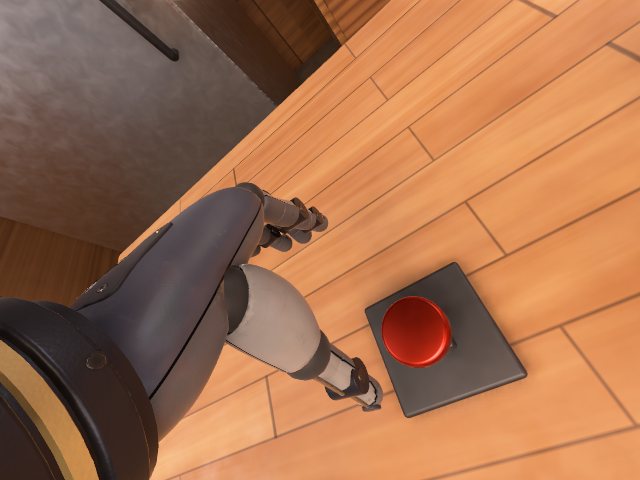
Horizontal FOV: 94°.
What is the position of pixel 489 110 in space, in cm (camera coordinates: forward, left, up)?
(33.6, -19.2, 14.7)

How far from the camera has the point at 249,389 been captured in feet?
1.302

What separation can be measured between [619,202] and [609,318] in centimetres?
9.6

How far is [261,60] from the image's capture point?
5.156ft

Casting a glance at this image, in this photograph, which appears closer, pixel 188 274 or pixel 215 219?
pixel 188 274

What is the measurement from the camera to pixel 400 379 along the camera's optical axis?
28.1 centimetres

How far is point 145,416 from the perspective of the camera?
63mm

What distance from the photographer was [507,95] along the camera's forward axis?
33.0cm

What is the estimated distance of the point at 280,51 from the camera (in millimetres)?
2262

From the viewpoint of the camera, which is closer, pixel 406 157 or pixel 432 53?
pixel 406 157

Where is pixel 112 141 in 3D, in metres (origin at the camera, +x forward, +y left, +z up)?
(1.238, 0.865, 0.411)

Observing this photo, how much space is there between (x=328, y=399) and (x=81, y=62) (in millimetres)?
1312

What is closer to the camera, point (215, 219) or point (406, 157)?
point (215, 219)

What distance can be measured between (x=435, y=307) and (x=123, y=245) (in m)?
1.930

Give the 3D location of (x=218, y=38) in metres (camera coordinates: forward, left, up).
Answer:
(1.140, 0.390, 0.774)

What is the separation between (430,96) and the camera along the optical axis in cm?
39.1

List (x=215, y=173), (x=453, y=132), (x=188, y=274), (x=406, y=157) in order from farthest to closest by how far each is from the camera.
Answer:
(x=215, y=173) > (x=406, y=157) > (x=453, y=132) > (x=188, y=274)

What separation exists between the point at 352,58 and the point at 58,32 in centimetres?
102.2

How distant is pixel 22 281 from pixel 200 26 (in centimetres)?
203.8

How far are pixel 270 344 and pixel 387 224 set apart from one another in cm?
28.4

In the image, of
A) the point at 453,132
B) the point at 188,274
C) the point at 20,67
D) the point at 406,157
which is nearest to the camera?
the point at 188,274

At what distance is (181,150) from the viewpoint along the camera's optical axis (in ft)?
4.436

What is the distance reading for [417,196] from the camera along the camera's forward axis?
35.1cm
